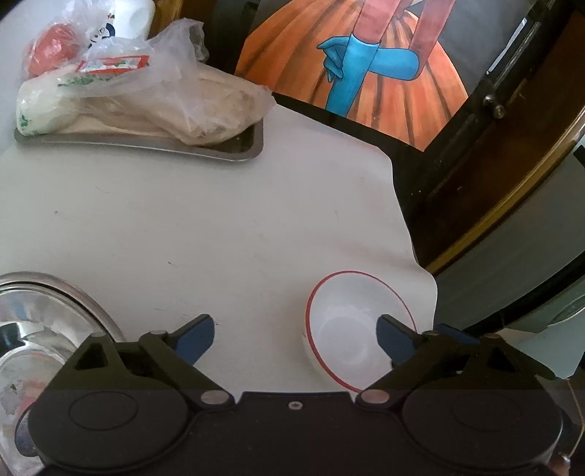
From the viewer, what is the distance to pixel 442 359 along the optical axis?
7.2 centimetres

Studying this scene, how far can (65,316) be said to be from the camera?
0.109m

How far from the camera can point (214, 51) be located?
497 millimetres

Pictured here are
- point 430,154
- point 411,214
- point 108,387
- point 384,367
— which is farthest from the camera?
point 411,214

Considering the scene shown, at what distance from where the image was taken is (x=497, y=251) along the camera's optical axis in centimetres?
63.8

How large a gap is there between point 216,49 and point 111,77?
1.454ft

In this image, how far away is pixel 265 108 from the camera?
295 millimetres

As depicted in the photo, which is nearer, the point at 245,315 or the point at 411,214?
the point at 245,315

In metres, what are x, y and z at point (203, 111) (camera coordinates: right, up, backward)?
(-0.087, 0.134, -0.226)

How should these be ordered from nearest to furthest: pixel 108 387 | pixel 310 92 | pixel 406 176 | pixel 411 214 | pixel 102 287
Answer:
1. pixel 108 387
2. pixel 102 287
3. pixel 310 92
4. pixel 406 176
5. pixel 411 214

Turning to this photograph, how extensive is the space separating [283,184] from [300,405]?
0.803 ft

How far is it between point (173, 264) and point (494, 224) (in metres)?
0.840

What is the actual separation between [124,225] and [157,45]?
21.1cm

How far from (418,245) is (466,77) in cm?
61.8

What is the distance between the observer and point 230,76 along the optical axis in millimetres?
252

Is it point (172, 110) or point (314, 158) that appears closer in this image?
point (172, 110)

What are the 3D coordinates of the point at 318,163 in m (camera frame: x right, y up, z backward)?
(0.029, 0.108, -0.322)

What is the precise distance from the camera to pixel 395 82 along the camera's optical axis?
0.580 metres

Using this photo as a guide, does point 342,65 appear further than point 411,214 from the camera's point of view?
No

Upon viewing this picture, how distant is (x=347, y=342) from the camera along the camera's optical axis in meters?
0.203

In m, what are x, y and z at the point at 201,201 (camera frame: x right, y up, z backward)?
(-0.081, 0.044, -0.225)

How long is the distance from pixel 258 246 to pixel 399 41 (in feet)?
2.083

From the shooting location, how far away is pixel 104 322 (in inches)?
4.57
